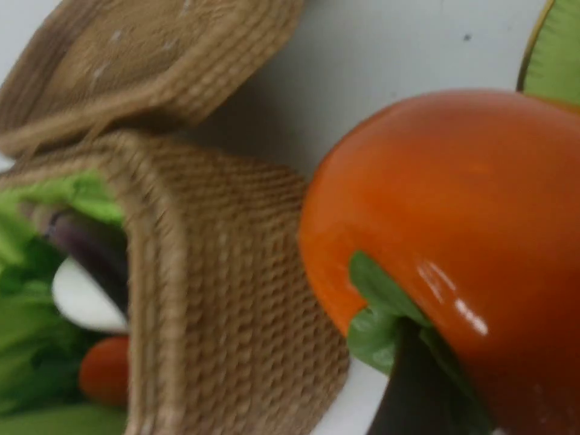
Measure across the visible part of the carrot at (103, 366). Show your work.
Real span ≈ 3.9 cm
Endpoints: (103, 404), (104, 340)
Span in the image = √((104 − 103)² + (404 − 340)²) = 64 px
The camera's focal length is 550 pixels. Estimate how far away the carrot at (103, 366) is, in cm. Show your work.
Distance = focal length × real span / span in the image = 550 × 3.9 / 64 = 33.5 cm
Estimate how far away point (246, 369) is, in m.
0.24
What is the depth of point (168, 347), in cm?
21.1
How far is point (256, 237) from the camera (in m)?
0.25
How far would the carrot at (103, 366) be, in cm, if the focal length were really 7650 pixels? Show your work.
Distance = focal length × real span / span in the image = 7650 × 3.9 / 64 = 466.2 cm
